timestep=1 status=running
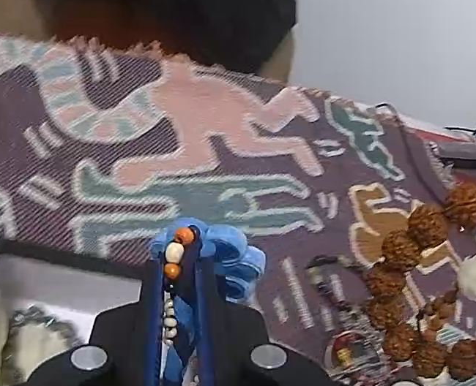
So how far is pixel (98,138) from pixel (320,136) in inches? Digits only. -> 10.9
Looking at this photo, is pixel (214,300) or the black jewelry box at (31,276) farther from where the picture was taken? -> black jewelry box at (31,276)
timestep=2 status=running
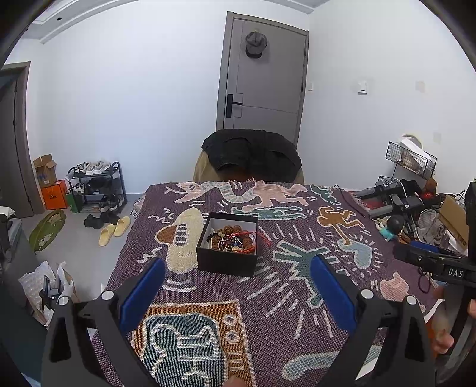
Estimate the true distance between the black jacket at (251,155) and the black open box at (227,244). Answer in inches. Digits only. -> 23.0
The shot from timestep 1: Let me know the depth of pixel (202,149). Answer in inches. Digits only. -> 16.5
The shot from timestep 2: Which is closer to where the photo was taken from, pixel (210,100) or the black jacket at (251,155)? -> black jacket at (251,155)
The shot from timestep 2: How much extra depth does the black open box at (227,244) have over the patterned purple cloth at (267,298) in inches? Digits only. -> 2.5
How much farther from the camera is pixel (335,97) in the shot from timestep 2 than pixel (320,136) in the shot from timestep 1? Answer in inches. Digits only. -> 26.0
